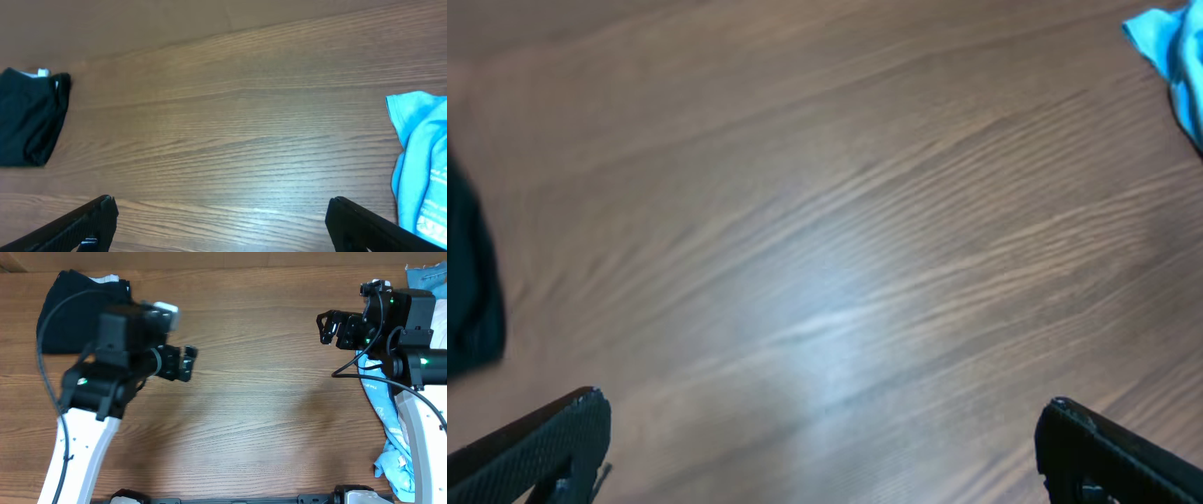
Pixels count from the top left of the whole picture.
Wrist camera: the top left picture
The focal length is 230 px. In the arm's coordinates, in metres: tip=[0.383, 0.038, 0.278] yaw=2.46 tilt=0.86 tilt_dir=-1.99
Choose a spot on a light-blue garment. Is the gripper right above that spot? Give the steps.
Light-blue garment: pixel (419, 174)
Going straight down, the gripper lands at: (274, 216)
Offset right in the image ≈ 0.190 m
Offset up in the image ≈ 0.048 m
Image right, in the arm's axes = (cos(yaw), sin(yaw)) = (cos(2.46), sin(2.46)) = (-0.777, 0.630)
Image up, in the arm's axes = (-sin(yaw), cos(yaw)) = (-0.630, -0.777)
Move = offset right × image right + offset up × image up = 0.190 × (-0.777, 0.630) + 0.048 × (-0.630, -0.777) = (-0.178, 0.082) m
Goal = tip + move = (0.383, 0.038) + (-0.178, 0.082) = (0.205, 0.120) m
Distance to move = √((-0.178)² + 0.082²) = 0.196 m
Lined up (within 0.02 m)? 0.196 ≥ 0.02, so no
